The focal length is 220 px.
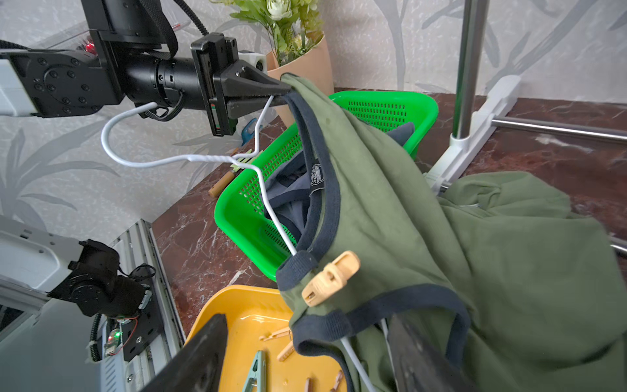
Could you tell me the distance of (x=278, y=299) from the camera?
0.955 ft

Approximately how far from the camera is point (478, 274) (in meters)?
0.225

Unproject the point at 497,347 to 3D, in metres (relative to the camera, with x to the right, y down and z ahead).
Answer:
(0.177, 0.130, 0.204)

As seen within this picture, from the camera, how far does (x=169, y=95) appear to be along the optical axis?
0.872 feet

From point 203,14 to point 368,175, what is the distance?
0.697m

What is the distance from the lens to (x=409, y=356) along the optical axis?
76 millimetres

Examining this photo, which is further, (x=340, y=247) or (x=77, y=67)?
(x=77, y=67)

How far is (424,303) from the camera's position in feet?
0.505

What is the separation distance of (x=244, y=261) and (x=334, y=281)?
1.101 feet

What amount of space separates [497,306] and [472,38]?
10.62 inches

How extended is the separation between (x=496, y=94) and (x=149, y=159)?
83.5cm

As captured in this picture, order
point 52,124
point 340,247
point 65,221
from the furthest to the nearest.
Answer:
point 65,221, point 52,124, point 340,247

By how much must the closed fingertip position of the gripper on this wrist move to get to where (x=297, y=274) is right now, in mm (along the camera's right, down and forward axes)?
(-7, 1, 65)

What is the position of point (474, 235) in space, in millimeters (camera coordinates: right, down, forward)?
(177, 37, 230)

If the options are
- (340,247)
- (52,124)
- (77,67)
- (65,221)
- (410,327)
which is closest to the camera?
(410,327)

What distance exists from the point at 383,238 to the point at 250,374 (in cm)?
24.0

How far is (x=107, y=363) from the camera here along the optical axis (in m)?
0.387

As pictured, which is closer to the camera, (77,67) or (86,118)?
(77,67)

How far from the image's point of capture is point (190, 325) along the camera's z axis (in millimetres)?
377

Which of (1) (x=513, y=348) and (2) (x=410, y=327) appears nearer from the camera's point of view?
(2) (x=410, y=327)

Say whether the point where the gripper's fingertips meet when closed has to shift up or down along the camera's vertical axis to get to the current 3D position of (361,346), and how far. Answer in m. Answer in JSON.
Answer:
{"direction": "down", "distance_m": 0.055}

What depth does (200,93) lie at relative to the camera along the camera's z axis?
262 mm

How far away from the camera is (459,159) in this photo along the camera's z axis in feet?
1.129

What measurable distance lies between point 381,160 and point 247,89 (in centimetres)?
17.5

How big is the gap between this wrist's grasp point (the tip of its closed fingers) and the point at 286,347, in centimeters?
23.0

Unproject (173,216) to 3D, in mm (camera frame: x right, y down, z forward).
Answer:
(-372, 48, 618)

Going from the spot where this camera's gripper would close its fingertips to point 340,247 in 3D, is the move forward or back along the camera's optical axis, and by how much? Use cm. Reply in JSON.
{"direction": "forward", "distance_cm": 9.7}
